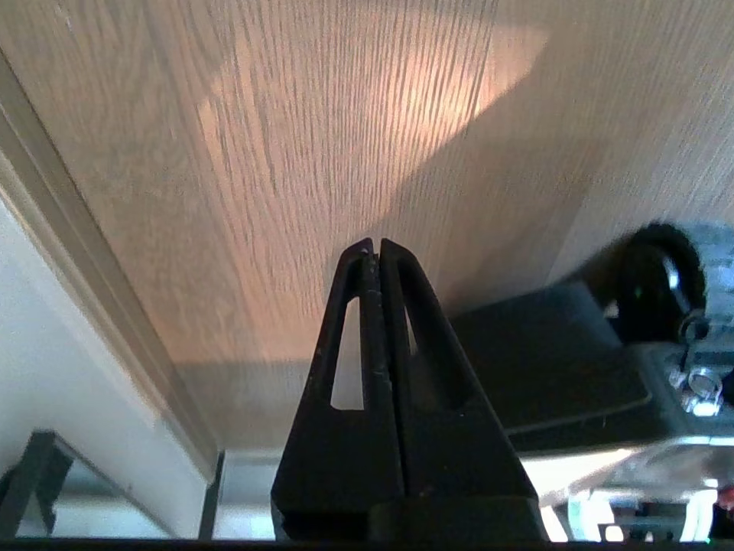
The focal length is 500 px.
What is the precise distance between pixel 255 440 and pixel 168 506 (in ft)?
0.756

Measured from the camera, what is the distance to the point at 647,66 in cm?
40.8

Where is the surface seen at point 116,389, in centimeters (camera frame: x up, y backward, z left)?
(-13.9, -58.6, 30.7)

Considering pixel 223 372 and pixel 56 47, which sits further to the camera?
pixel 223 372

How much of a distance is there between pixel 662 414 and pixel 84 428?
53.9 cm

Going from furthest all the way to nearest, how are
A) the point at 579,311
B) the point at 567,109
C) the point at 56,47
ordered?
the point at 579,311 → the point at 567,109 → the point at 56,47

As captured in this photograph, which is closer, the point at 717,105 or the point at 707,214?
the point at 717,105

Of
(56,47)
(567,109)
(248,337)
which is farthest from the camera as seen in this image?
(248,337)

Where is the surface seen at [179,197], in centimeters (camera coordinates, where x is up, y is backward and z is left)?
(7.7, -48.2, 18.6)

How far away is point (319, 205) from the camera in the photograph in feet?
1.651

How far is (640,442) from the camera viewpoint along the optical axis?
1.197 feet

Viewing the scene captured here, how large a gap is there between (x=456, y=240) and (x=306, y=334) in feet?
0.822

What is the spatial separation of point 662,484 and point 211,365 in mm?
573

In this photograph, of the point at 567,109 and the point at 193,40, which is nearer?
the point at 193,40

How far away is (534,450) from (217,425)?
2.171 ft

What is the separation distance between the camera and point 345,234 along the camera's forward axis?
535 millimetres

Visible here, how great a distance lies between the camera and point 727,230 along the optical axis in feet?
1.571

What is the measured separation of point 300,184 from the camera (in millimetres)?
481

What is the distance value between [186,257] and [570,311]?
413 mm

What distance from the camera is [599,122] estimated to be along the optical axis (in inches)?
17.54

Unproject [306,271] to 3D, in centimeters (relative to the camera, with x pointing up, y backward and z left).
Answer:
(0.4, -57.9, 7.2)

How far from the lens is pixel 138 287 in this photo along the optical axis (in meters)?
0.585

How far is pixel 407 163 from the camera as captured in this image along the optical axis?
46.9cm
